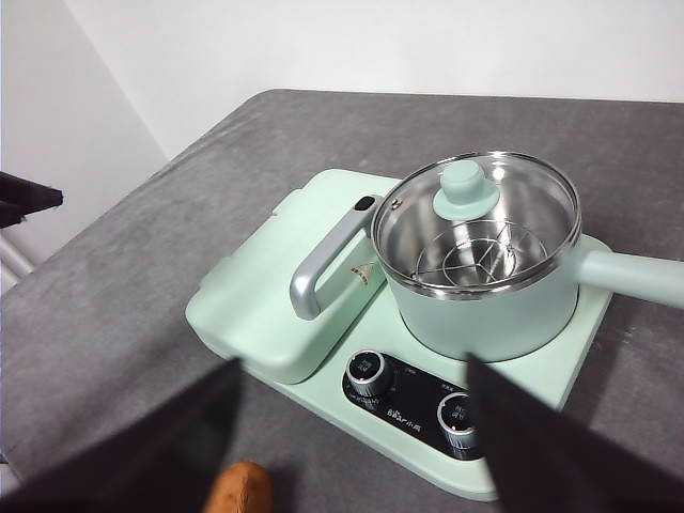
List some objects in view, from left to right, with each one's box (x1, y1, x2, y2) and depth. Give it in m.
mint green electric stove: [186, 170, 610, 500], 0.393 m
brown oval object: [203, 462, 274, 513], 0.382 m
mint green pot: [290, 152, 684, 361], 0.422 m
glass pot lid: [372, 152, 581, 299], 0.399 m

